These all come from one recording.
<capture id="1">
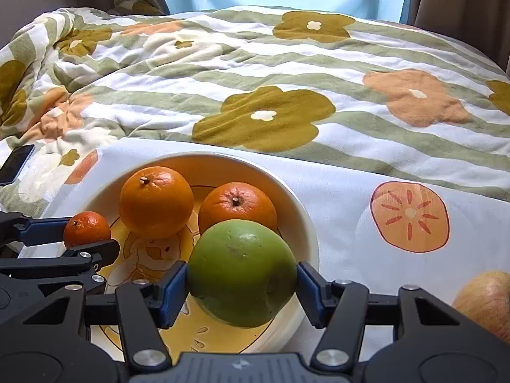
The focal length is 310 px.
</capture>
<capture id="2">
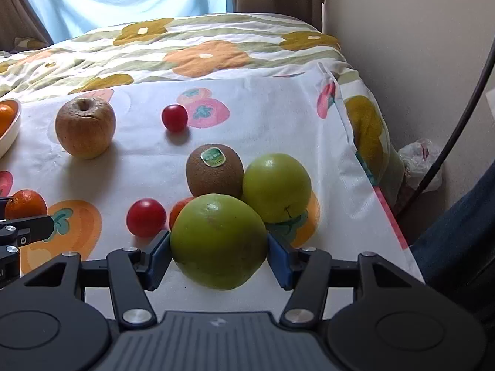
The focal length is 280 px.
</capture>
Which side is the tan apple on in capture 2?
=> Left
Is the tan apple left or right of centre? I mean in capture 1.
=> Right
